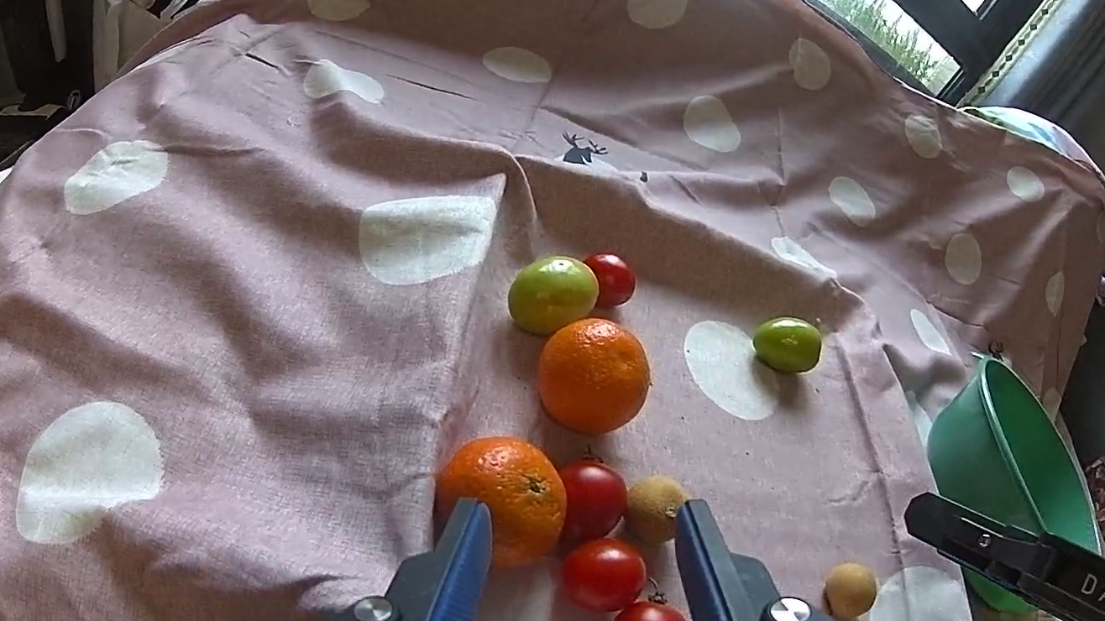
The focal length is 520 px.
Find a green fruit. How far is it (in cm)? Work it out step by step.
Position in the image: (554, 290)
Edges: (510, 312), (593, 274)
Apparent size = √((593 − 510)² + (312 − 274)²) = 91 px
Actual size ≈ 4.3 cm
Depth = focal length × actual size ÷ apparent size = 520 × 4.3 ÷ 91 = 24.6 cm
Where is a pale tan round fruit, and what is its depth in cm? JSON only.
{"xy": [852, 587], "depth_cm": 20.4}
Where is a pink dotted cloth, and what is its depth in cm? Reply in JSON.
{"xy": [213, 336], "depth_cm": 16.7}
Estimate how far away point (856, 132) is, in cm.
52.6
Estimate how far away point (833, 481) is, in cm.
26.7
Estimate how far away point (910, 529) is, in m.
0.169
